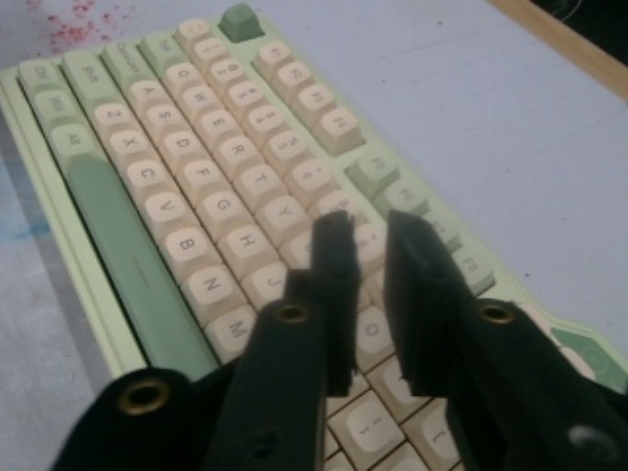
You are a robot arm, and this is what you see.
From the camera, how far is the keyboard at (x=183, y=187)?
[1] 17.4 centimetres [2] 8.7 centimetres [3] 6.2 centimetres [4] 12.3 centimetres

1

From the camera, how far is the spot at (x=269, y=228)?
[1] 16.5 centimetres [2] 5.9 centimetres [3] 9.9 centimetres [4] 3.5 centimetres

1

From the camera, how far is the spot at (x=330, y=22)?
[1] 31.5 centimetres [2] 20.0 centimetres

1

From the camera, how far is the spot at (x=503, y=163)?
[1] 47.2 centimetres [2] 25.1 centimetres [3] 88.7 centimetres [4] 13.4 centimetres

2

